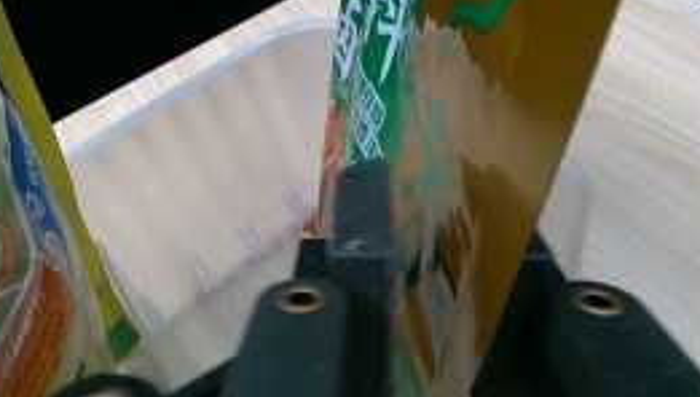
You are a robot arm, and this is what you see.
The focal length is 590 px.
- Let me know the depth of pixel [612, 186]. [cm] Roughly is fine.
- 26 cm.
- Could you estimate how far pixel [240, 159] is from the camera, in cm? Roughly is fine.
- 23 cm.
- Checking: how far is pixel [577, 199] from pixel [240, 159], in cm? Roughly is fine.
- 13 cm.
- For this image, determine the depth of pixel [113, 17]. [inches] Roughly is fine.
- 30 in.
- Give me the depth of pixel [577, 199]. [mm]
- 161 mm.
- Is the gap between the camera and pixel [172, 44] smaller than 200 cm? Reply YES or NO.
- YES.
